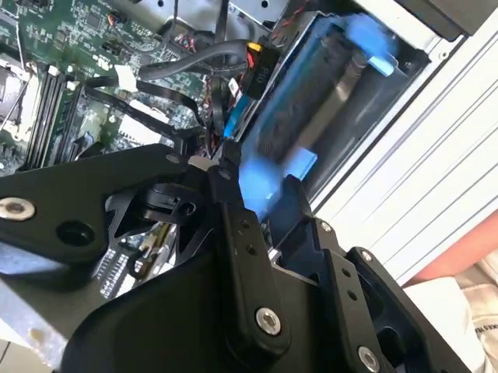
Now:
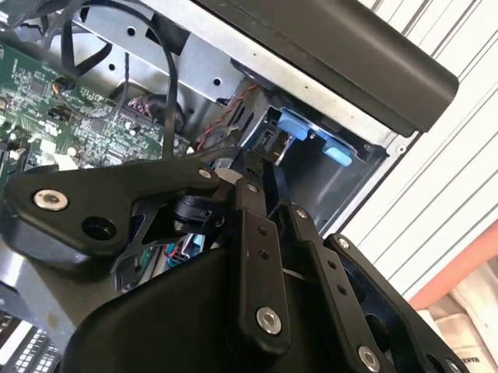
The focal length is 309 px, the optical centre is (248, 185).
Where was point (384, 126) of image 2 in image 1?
[428, 29]
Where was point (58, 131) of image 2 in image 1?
[109, 66]
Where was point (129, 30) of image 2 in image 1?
out of view
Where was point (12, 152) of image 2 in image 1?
[69, 83]
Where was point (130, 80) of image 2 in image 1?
[177, 18]
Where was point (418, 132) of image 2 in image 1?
[463, 36]
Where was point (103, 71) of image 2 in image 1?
[153, 6]
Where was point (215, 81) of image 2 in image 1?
[263, 3]
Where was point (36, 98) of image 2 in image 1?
[92, 32]
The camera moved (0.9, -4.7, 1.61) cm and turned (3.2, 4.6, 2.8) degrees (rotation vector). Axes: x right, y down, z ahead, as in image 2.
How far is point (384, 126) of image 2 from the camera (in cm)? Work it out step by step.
Same point in image 1: (428, 29)
Lens distortion: small
Corrected for the turn = (428, 29) rotated by (-3.2, -4.6, -2.8) degrees = (385, 48)
Parallax in y = 48 - 126 = -78 px
Pixels from centre = 48 - 185 = -137 px
Depth = (focal length * move down - pixels from centre * move ahead) / parallax = (309 * (-4.7) - (-137) * 1.61) / (-78) = (-1452.3 - (-220.57)) / (-78) = -1231.73 / (-78) = 15.8 cm
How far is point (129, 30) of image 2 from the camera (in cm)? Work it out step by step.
Same point in image 1: out of view, so can't triangulate
Depth by eye ≈ 19.3 cm
